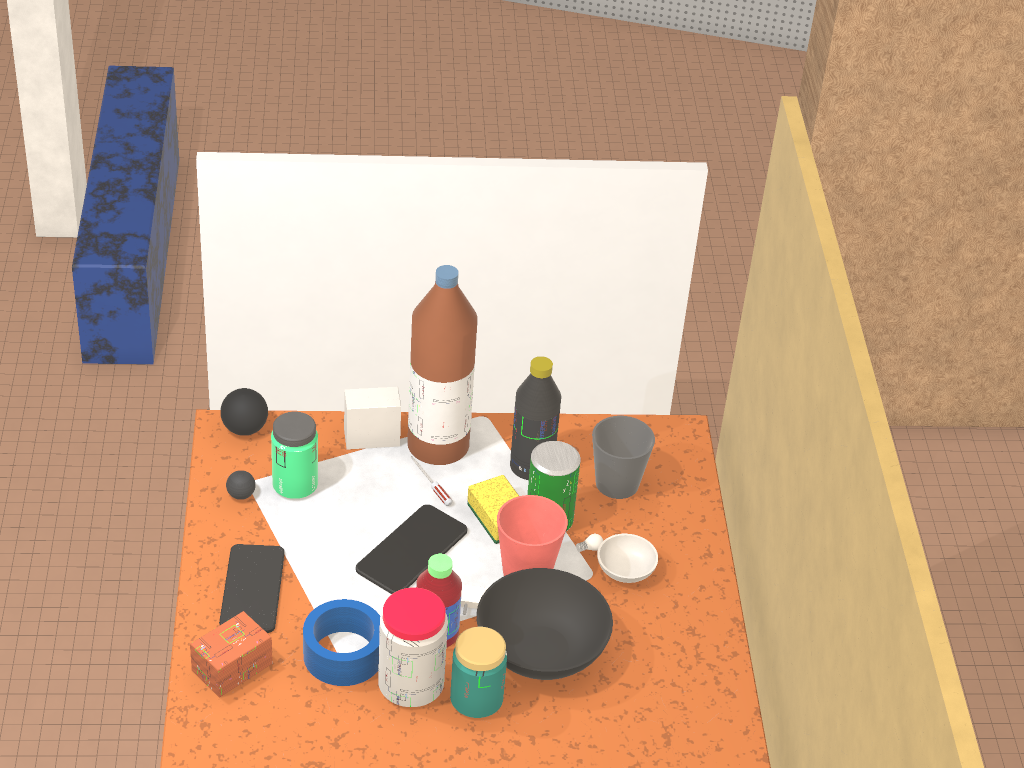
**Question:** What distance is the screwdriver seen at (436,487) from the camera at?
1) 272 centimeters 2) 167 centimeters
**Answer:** 1

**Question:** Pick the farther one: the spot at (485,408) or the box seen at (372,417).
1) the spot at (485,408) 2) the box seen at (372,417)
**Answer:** 1

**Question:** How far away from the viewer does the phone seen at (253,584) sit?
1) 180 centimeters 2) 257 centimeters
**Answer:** 2

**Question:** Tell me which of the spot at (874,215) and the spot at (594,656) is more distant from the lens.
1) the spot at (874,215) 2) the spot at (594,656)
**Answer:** 1

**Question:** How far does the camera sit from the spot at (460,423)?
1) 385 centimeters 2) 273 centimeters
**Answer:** 2

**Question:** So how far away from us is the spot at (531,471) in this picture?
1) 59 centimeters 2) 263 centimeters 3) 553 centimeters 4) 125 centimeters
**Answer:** 2

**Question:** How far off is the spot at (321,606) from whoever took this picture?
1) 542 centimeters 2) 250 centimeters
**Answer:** 2

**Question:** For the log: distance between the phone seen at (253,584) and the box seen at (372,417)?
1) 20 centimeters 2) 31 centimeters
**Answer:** 2

